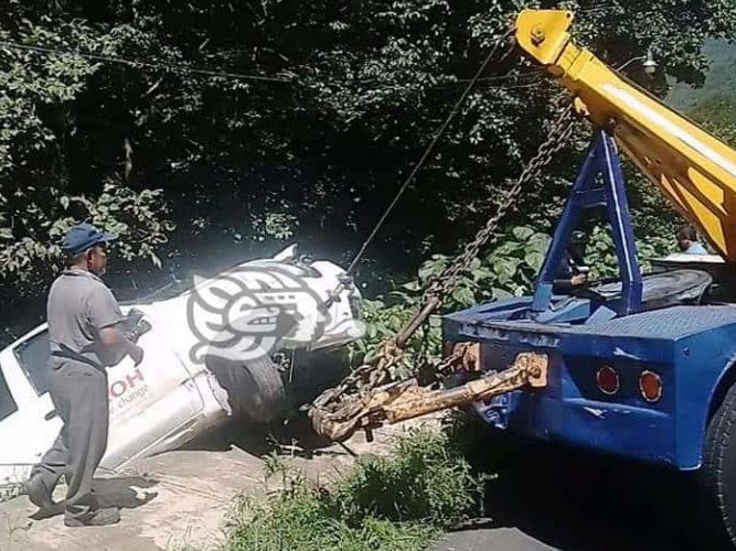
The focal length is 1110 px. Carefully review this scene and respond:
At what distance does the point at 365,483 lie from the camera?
6003 mm

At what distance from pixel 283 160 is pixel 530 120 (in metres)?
3.88

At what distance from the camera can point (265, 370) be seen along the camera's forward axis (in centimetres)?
760

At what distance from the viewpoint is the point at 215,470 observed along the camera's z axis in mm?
7026

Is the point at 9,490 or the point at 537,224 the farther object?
the point at 537,224

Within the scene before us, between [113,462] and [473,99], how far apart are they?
410 inches

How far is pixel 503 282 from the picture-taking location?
921cm

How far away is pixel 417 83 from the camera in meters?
15.6

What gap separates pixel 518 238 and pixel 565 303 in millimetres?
4180

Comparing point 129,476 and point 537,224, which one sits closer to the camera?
point 129,476

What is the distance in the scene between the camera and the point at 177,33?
15.1 meters

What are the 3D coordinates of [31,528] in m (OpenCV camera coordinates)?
(-1.68, 1.27, 5.58)

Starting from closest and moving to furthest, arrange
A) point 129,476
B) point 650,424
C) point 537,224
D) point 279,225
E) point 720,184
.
point 650,424 < point 720,184 < point 129,476 < point 537,224 < point 279,225

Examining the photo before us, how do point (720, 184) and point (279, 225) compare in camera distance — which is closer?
point (720, 184)

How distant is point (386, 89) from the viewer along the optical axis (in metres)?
15.5

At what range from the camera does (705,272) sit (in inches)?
243

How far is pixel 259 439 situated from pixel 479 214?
1058cm

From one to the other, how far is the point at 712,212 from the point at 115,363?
3234 mm

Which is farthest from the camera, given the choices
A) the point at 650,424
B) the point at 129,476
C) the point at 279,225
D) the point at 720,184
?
the point at 279,225

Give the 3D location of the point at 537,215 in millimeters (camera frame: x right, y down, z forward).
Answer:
(2269, -803, 14864)

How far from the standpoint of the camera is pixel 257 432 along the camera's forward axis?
835 centimetres

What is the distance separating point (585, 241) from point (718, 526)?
499 centimetres

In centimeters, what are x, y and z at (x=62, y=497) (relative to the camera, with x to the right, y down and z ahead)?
(-174, 126, 634)
